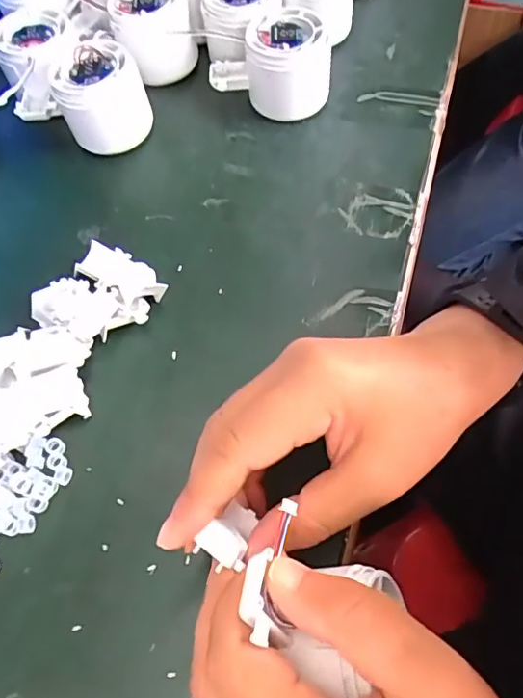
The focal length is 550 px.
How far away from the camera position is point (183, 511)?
20.3 centimetres

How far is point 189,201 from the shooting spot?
0.372m

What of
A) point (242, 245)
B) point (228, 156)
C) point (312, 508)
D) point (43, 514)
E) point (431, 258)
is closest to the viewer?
point (312, 508)

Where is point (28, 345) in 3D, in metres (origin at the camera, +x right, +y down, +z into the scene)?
(-0.129, -0.002, 0.304)

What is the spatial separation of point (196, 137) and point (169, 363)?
180 mm

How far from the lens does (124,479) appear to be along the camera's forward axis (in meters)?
0.282

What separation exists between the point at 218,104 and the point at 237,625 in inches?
13.63

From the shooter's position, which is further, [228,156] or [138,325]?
[228,156]

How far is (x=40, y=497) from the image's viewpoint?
0.275 metres

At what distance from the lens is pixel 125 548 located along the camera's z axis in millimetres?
264

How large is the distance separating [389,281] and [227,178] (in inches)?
5.31

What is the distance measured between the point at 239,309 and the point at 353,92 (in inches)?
8.23

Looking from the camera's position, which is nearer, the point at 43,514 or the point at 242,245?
the point at 43,514

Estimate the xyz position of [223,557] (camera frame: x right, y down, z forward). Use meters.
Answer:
(-0.014, 0.079, 0.205)

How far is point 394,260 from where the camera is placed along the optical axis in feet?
1.105

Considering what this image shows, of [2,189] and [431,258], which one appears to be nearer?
[2,189]

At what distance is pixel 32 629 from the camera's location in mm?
249

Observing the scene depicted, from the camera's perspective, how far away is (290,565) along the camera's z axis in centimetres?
18.4

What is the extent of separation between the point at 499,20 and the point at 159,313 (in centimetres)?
149.0

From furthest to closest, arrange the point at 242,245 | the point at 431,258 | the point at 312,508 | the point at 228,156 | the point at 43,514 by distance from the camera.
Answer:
the point at 431,258 > the point at 228,156 > the point at 242,245 > the point at 43,514 > the point at 312,508

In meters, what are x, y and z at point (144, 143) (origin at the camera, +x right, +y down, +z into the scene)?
(-0.084, -0.148, 0.397)

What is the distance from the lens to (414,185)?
35.6 centimetres

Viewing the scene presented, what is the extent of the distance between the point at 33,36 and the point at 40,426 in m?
0.278
